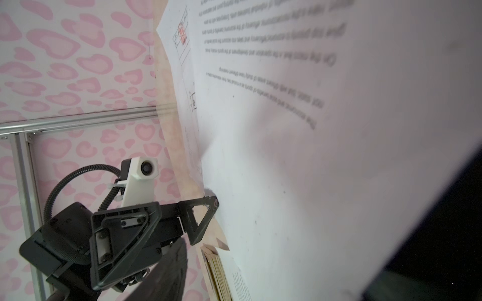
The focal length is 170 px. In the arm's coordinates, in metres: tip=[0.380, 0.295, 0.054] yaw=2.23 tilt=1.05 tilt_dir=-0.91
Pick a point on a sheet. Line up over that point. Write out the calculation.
Sheet: pixel (339, 89)
Going straight down, the gripper lands at: (286, 219)
Offset right in the image ≈ 0.015 m
Offset up in the image ≈ 0.078 m
Image right, in the arm's axes = (cos(yaw), sin(yaw)) = (cos(2.23), sin(2.23)) = (-0.612, 0.790)
Image up, in the arm's axes = (-sin(yaw), cos(yaw)) = (-0.790, -0.612)
Move = offset right · image right + offset up · image up = 0.015 · (-0.612, 0.790) + 0.078 · (-0.790, -0.612) = (-0.071, -0.036) m
Goal = tip + move = (0.380, 0.295) + (-0.071, -0.036) = (0.309, 0.259) m
Distance to move = √((-0.071)² + (-0.036)²) = 0.080 m
Lined up to begin with (within 0.02 m)? 0.080 ≥ 0.02, so no
